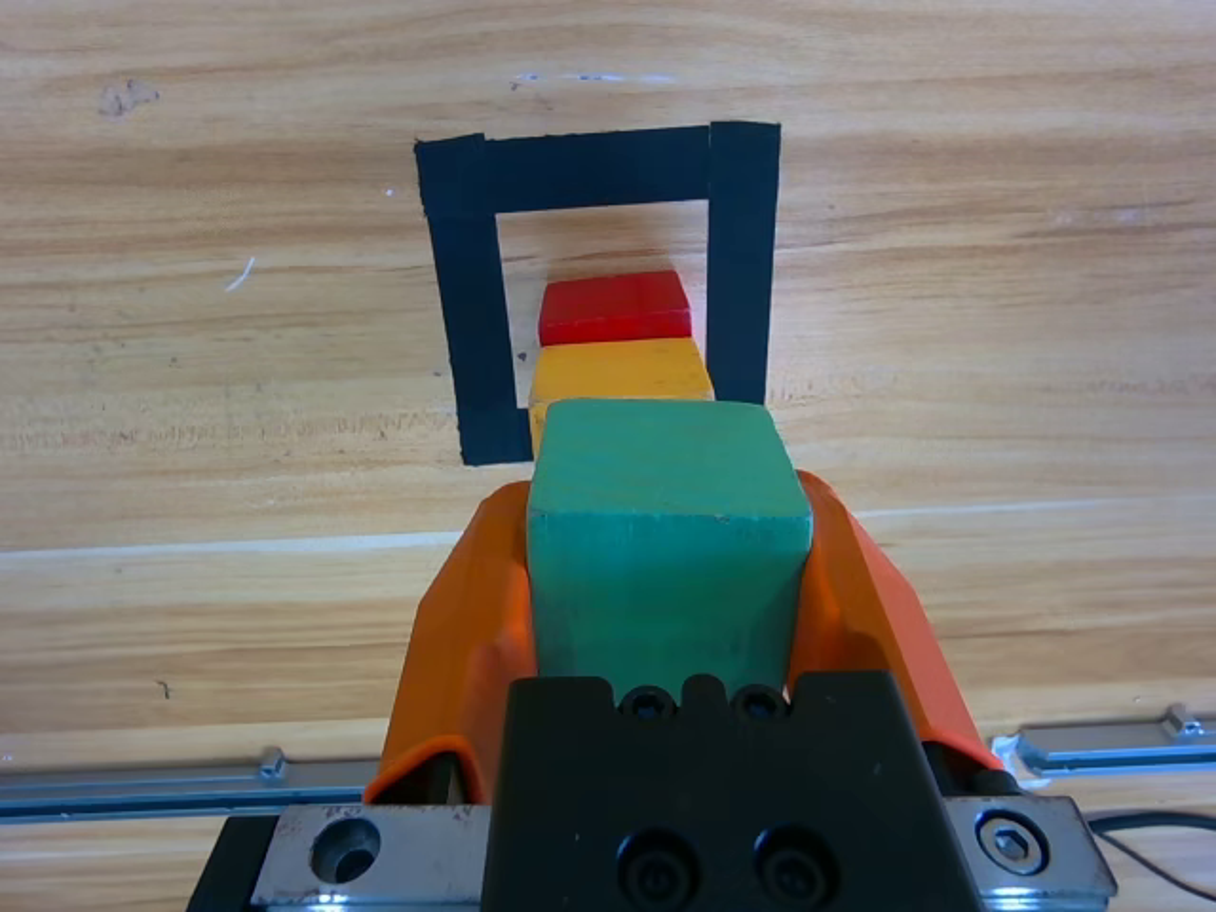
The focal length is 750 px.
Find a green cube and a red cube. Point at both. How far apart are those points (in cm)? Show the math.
Green cube: pixel (669, 512), depth ~ 10.7 cm
Red cube: pixel (614, 308), depth ~ 20.1 cm
Difference in the image plane ~ 4.9 cm
Depth difference = 20.1 - 10.7 = 9.4 cm
Straight-line distance = sqrt(difference in the image plane**2 + depth difference**2) = sqrt(4.9**2 + 9.4**2) = 10.6 cm
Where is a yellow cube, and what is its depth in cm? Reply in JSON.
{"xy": [648, 369], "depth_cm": 17.6}
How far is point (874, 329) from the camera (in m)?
0.236
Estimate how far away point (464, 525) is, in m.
0.268
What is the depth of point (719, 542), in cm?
10.8
